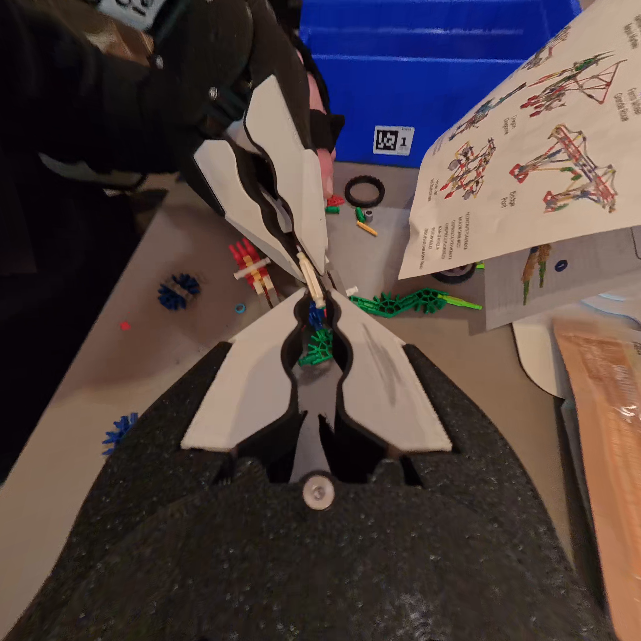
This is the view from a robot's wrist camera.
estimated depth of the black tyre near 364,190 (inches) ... 12.1
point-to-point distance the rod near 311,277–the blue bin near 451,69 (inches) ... 8.9
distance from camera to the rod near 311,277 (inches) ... 6.0
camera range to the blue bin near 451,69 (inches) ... 8.7
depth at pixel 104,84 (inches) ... 11.2
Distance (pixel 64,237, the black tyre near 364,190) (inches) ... 12.5
